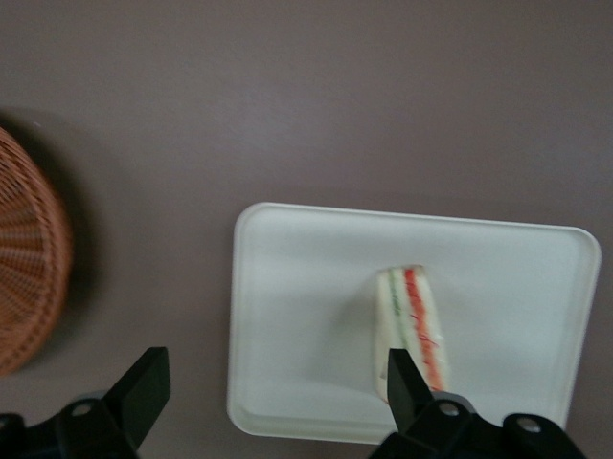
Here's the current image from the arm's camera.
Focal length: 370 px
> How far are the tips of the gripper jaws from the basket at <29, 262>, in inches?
14
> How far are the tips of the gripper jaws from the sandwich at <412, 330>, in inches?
9
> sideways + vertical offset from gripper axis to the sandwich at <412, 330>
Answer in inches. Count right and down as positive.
4, 3
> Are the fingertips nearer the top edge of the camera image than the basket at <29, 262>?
no
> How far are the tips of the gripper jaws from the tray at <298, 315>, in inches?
10
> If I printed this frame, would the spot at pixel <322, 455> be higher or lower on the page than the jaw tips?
lower
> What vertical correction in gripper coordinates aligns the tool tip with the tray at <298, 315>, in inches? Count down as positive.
3
